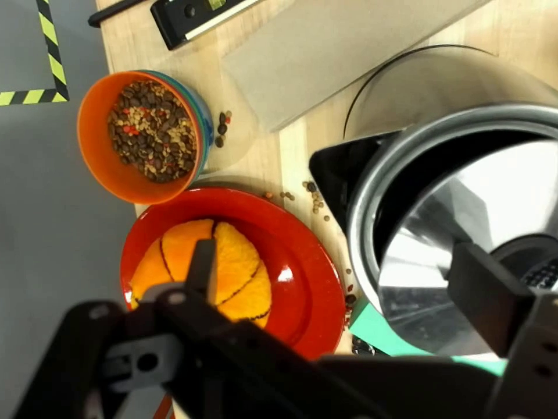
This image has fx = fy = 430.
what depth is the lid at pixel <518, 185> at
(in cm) 16.9
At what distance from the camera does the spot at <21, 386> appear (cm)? 212.5
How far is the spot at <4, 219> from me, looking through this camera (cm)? 177.7
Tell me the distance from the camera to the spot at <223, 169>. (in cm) 43.7
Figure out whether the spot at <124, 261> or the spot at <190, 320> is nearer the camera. spot at <190, 320>
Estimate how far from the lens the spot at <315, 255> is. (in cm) 42.4
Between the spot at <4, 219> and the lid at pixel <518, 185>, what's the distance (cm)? 205.1
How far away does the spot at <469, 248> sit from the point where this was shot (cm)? 15.2
